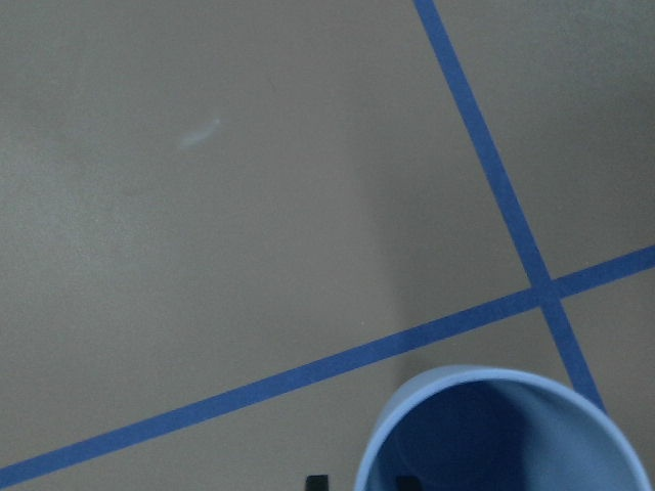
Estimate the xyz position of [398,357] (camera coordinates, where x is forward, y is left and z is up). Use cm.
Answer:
(23.7, -3.5, -5.5)

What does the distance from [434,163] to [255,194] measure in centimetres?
9.6

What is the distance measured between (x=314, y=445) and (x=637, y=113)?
23.4 centimetres

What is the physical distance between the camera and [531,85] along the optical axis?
249mm

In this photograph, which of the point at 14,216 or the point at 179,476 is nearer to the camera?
the point at 179,476

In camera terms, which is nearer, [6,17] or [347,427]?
[347,427]

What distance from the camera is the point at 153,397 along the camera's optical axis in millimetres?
247

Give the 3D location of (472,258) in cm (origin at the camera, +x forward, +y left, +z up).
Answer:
(24.0, -7.3, -0.5)

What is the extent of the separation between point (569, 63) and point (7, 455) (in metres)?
0.361

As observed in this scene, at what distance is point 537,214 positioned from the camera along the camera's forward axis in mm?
240

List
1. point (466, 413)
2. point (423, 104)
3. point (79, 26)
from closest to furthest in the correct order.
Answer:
1. point (466, 413)
2. point (423, 104)
3. point (79, 26)

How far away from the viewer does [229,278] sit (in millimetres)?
251

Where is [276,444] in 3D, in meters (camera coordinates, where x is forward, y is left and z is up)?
(0.238, 0.026, -0.098)

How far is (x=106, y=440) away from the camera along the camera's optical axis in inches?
9.69

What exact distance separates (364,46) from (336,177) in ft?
0.246

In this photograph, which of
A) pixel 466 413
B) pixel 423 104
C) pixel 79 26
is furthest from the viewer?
pixel 79 26

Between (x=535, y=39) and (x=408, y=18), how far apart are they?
6.8cm

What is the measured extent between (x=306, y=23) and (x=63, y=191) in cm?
16.6

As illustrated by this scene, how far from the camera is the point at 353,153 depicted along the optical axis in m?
0.253

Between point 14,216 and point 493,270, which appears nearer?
point 493,270

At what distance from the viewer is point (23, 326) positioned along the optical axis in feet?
0.850

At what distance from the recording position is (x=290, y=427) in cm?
23.8

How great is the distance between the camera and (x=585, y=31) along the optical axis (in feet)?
0.818
